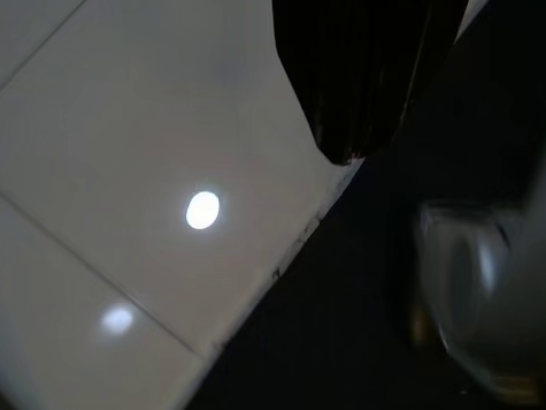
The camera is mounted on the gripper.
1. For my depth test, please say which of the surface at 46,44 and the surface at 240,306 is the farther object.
surface at 46,44
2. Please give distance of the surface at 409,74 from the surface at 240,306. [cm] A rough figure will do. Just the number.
64
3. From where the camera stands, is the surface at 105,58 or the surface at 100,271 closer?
surface at 100,271
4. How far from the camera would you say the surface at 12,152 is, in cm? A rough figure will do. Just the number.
84
